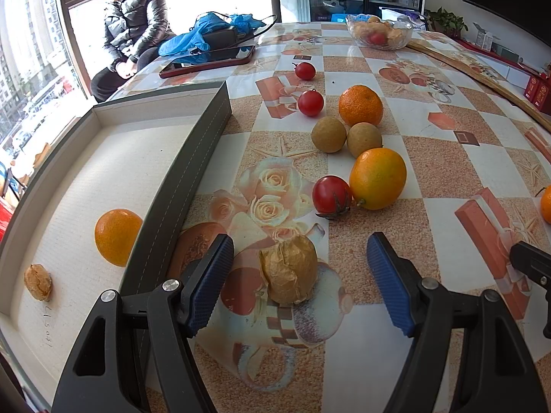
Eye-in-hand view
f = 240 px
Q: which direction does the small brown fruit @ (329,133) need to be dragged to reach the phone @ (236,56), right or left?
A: left
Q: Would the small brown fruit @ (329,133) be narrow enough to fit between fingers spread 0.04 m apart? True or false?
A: true
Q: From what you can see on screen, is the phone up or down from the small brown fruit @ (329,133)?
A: up
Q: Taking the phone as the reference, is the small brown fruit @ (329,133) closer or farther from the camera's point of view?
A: closer
